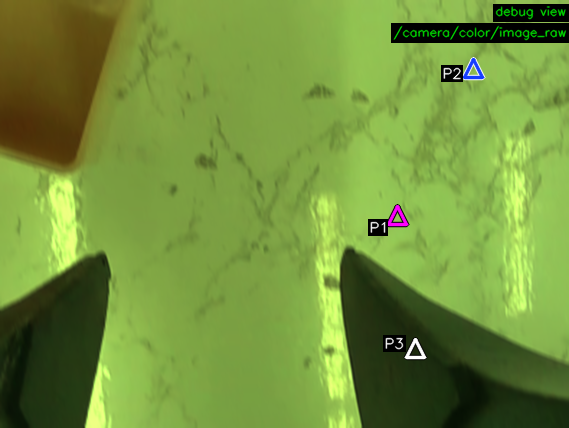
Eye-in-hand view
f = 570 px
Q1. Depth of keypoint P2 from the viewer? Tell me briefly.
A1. Roughly 285 millimeters from the viewpoint.

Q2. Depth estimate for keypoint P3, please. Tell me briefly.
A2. Maybe 94 millimeters.

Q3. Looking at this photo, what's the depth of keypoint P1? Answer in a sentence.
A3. It's 284 millimeters away.

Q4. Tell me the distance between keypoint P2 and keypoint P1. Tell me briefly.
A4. Close to 82 millimeters.

